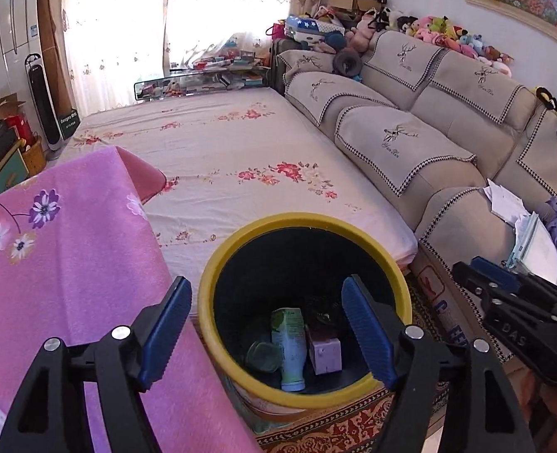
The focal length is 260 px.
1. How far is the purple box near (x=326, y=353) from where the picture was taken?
0.330 metres
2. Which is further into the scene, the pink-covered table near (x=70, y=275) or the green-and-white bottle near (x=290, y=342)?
the green-and-white bottle
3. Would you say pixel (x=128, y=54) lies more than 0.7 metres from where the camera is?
yes
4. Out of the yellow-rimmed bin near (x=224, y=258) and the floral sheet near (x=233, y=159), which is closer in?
the yellow-rimmed bin
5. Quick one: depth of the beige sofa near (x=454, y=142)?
1.134 metres
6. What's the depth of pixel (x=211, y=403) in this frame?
0.141 metres
